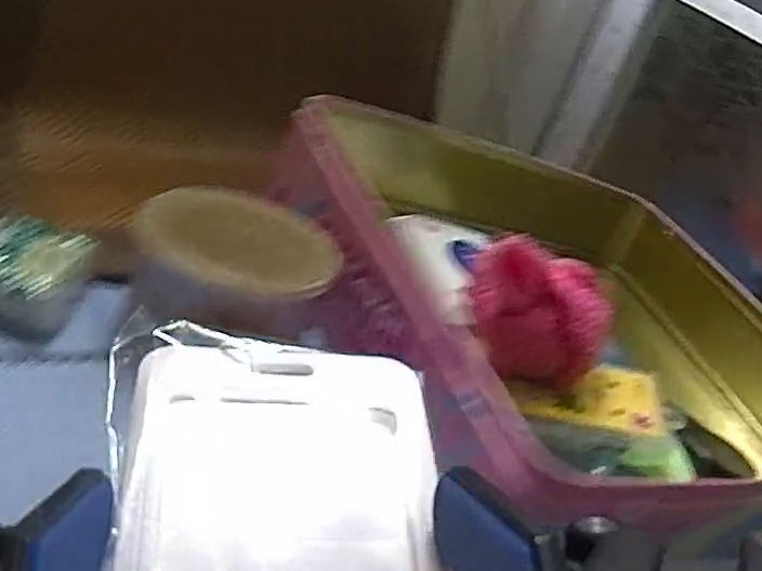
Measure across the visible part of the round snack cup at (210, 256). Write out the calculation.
Actual span: about 8.8 cm
Opposite edges: (131, 244), (337, 277)
Span in pixels = sqrt((337 - 131)^2 + (277 - 244)^2) = 209 px
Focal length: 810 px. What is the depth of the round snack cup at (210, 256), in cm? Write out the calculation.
Distance from the camera = focal length * actual span / span in pixels = 810 * 8.8 / 209 = 34.1 cm
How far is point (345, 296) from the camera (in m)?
0.39
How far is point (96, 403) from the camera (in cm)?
31.2
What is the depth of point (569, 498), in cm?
25.4
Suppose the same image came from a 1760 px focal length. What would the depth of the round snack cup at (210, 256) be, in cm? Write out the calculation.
Distance from the camera = focal length * actual span / span in pixels = 1760 * 8.8 / 209 = 74.1 cm
